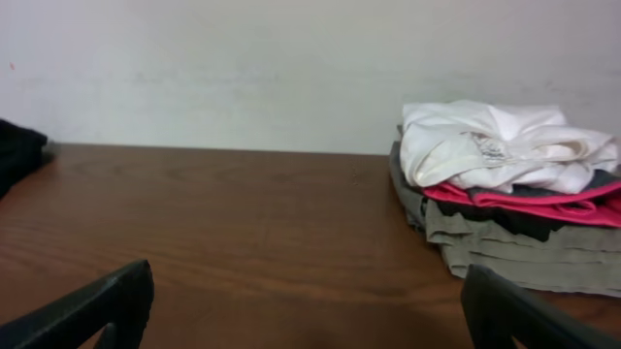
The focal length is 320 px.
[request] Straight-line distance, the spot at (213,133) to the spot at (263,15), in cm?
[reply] 25 centimetres
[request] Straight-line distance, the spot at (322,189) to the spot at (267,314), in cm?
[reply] 24 centimetres
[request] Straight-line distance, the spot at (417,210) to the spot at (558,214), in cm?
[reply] 14 centimetres
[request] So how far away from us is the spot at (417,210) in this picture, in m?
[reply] 0.38 metres
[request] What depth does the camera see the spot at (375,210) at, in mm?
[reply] 454 millimetres
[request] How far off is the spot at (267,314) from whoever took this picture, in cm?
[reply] 31 centimetres
